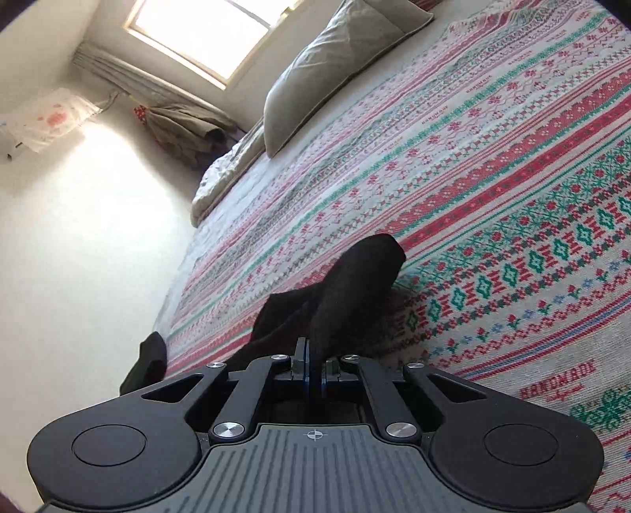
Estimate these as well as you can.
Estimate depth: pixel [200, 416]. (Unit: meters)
Around 0.067 m.
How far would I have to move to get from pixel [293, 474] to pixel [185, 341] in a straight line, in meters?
About 0.625 m, straight-line.
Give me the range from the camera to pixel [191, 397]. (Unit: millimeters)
Roughly 68 mm from the viewpoint.
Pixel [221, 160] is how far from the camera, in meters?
1.538 m, roughly.
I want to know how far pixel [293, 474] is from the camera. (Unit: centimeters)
Approximately 4.5 cm.
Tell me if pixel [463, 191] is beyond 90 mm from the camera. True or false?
True
